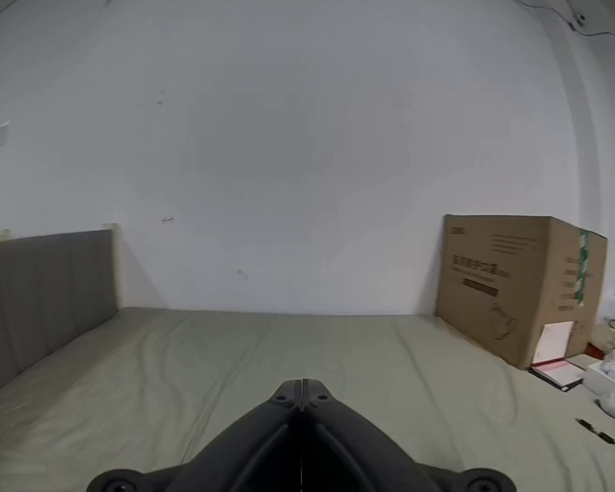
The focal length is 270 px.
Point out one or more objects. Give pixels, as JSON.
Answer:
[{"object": "pen", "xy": [591, 429]}]

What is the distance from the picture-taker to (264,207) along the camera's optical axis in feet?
3.572

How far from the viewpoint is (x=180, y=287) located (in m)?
1.071

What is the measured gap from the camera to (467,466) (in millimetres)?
294

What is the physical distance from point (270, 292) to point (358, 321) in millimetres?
393

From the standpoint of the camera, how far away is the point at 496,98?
3.785 feet

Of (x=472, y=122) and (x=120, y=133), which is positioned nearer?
(x=120, y=133)

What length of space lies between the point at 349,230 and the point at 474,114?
0.973 meters

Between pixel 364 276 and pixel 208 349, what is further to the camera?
pixel 364 276

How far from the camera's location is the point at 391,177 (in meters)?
1.139

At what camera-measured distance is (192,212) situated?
105.4cm

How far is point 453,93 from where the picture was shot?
1.135 metres

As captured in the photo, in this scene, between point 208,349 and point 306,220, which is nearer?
point 208,349

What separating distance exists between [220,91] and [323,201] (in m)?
0.677

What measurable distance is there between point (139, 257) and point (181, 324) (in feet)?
1.311

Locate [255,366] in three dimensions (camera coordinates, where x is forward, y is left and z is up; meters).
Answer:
(0.651, 0.138, -0.319)

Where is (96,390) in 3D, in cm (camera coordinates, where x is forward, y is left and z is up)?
(42.0, 48.9, -31.9)

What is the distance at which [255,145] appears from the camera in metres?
1.064
